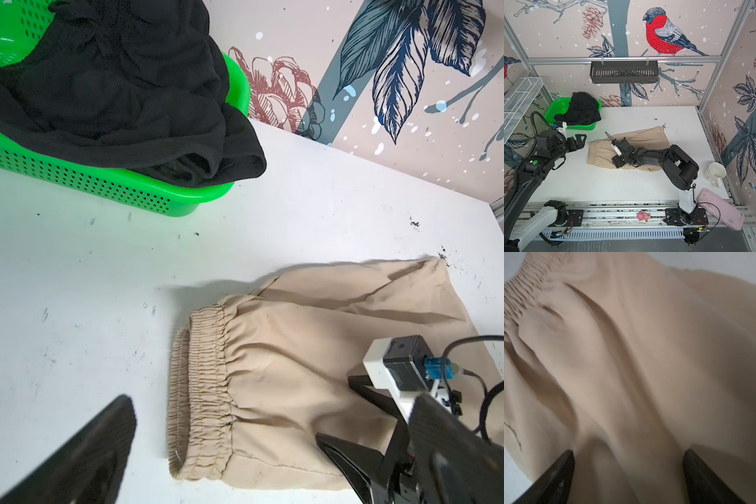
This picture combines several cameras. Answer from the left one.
From the fingertips, how far forward (along the gripper axis) is the black shorts at pixel (x=88, y=87)?
(A) 13.0 in
(B) 25.9 in
A
Looking at the image, is the black shorts at pixel (x=88, y=87) situated on the gripper's left or right?
(A) right
(B) left
B
camera image wise should i go up or down to be aiming at the black shorts at pixel (x=88, y=87)
(A) down
(B) up
B
